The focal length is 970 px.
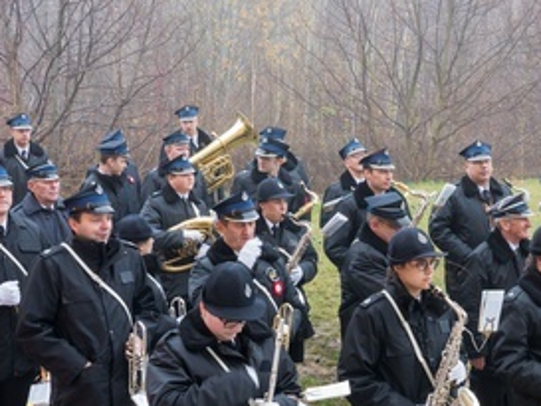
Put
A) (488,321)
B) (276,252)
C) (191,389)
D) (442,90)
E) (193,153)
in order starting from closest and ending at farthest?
(191,389) < (488,321) < (276,252) < (193,153) < (442,90)

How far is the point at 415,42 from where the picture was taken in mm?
27412

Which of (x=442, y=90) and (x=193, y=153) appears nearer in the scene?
(x=193, y=153)

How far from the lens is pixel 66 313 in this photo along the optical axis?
5.77 metres

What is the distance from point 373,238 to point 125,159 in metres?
3.80

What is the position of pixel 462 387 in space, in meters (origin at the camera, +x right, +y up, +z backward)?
(1.02, -0.97, -5.03)

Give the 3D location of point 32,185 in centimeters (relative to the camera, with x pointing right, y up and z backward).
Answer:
(-175, 12, -735)

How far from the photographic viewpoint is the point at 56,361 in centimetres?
561

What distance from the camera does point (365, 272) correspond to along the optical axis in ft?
23.6

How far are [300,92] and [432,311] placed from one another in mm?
25393

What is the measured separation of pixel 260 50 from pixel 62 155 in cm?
1299

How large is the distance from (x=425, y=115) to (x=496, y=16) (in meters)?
4.20

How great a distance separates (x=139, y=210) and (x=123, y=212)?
183 millimetres

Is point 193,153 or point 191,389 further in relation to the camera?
point 193,153

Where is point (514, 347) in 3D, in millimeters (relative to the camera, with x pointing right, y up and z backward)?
(1445, -857, -5630)

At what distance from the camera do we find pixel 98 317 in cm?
577

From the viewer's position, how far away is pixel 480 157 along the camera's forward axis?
28.2 feet

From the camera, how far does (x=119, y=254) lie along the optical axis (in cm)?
603

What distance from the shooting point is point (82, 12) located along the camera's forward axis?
18.7 metres

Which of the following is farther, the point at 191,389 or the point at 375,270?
the point at 375,270

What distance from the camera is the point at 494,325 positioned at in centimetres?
646

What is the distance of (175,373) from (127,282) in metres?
1.68

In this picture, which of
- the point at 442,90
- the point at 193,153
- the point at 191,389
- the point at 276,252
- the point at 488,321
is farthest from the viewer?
the point at 442,90
